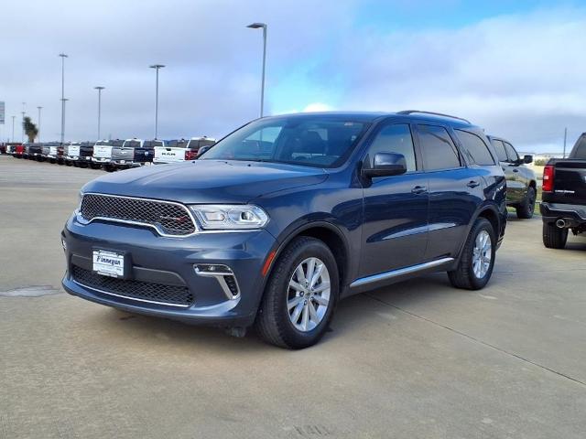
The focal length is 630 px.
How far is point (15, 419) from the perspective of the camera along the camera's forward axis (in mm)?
3182

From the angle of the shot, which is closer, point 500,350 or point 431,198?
point 500,350

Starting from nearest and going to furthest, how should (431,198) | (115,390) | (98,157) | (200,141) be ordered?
(115,390)
(431,198)
(200,141)
(98,157)

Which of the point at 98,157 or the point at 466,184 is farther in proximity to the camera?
the point at 98,157

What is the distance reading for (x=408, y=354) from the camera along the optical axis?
4516mm

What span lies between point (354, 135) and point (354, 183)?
22.2 inches

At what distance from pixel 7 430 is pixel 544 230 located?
355 inches

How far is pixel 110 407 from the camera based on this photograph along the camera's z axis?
3.38 m

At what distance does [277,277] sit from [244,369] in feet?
2.09

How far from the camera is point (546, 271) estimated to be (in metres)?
8.20

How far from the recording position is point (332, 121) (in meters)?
5.60

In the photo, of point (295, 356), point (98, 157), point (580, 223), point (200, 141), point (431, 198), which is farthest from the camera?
point (98, 157)

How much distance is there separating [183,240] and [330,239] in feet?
4.19

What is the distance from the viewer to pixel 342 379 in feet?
13.0

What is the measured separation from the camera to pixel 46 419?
3.20m

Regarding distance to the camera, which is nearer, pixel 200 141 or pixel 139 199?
pixel 139 199

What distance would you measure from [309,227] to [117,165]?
32229 millimetres

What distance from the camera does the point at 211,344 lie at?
4508 mm

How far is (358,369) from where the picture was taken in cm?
414

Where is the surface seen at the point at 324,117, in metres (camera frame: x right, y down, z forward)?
(0.29, -0.93, 5.71)

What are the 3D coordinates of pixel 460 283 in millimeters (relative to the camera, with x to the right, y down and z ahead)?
(1793, 683, 6754)

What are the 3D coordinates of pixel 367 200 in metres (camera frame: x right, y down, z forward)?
(0.60, -0.15, 5.03)

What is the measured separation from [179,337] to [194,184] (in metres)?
1.19
